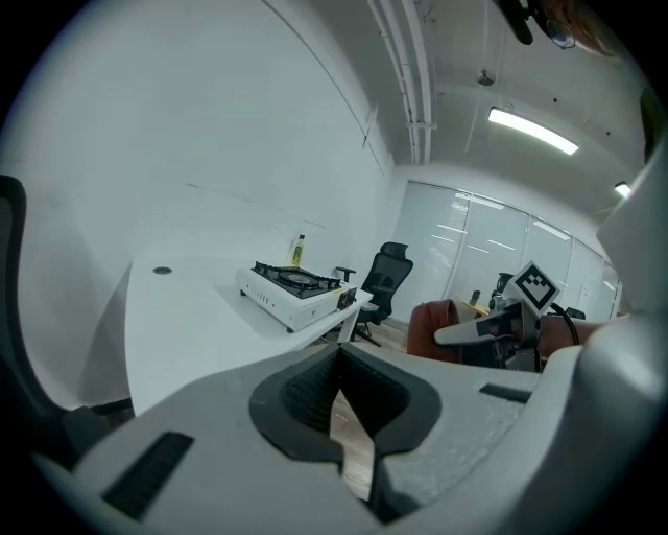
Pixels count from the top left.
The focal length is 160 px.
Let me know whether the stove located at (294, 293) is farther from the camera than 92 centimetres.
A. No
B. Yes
A. No
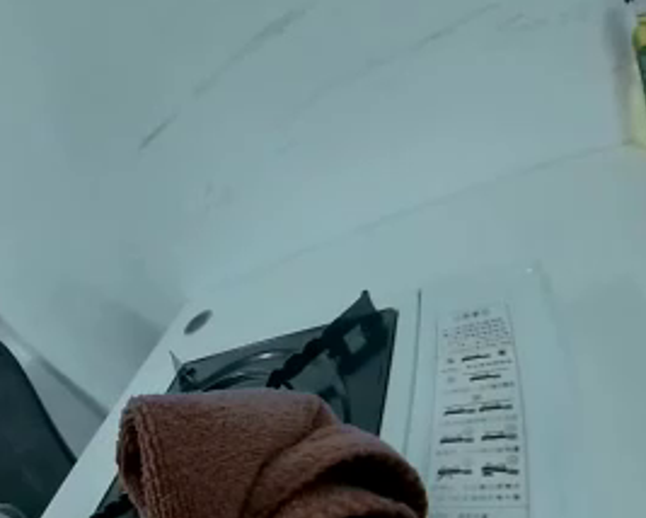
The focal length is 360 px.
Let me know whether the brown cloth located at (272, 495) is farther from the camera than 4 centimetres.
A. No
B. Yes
B. Yes
